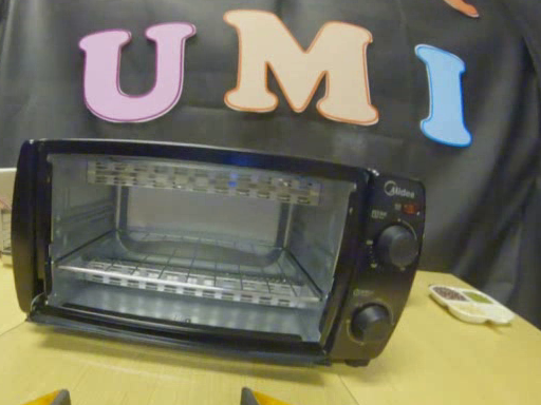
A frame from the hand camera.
pixel of the toaster oven door: (113,396)
lens-to-spot at pixel (74,191) distance: 29.6 cm.
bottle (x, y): Can't see any bottle.
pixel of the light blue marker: Not in frame.
the spot at pixel (452,281) depth (from camera): 75.1 cm.
